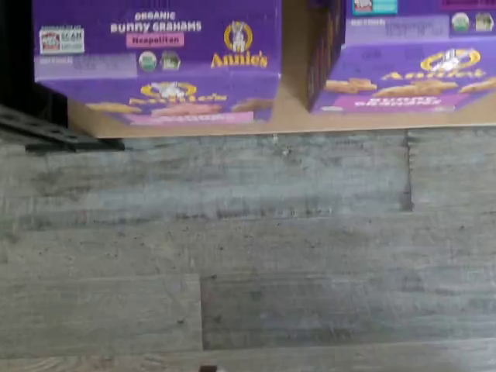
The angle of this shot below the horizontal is 86 deg.
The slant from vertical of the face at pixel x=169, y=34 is 87 deg.
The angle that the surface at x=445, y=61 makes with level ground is 89 deg.
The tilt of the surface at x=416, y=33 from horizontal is 10 deg.
